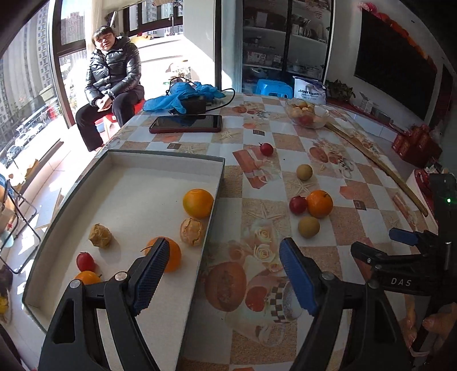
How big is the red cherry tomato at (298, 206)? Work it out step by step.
Actual size ≈ 2.3 cm
Endpoints: (294, 196), (302, 213)
Size in the image = √((302 − 294)² + (213 − 196)²) = 19 px
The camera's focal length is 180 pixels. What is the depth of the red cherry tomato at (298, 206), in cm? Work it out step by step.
Depth = focal length × actual size / size in the image = 180 × 2.3 / 19 = 21.8 cm
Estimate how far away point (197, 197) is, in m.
0.19
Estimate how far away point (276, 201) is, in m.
0.23
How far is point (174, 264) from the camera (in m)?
0.15
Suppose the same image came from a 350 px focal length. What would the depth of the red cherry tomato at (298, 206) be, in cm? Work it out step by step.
Depth = focal length × actual size / size in the image = 350 × 2.3 / 19 = 42.4 cm
